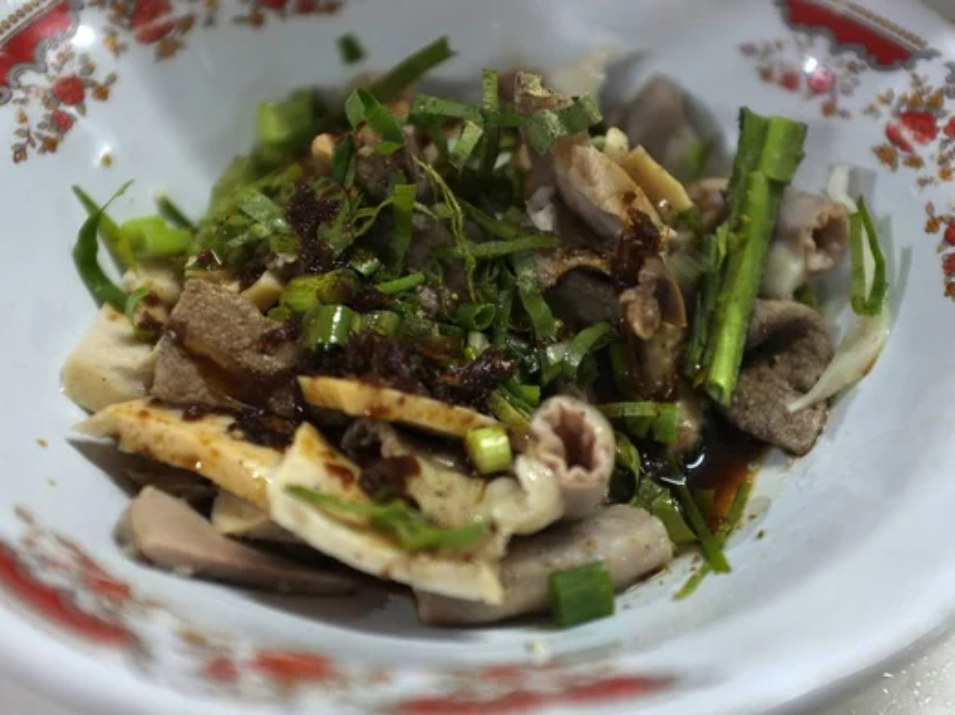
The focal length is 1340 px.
**Question:** how far the chopped green onion at (754, 240) from the green onion slice at (90, 258)
Report lengths in mm. Reply in plain English.
**Answer:** Roughly 115 mm.

**Question:** Which is the far one, the pork offal piece at (560, 553) or the spot at (242, 136)? Reply in plain English.
**Answer:** Farther: the spot at (242, 136)

**Question:** What's the camera depth reading for the green onion slice at (90, 258), in mm? Reply in plain English.
**Answer:** It's about 229 mm away.

**Question:** Could you estimate how far the food in bowl is from the camera, in mm? Reply in plain English.
**Answer:** Looks like 222 mm.

**Question:** I want to know how far the chopped green onion at (754, 240) is from the camera. Report lengths in mm. Reply in plain English.
**Answer:** Approximately 234 mm.

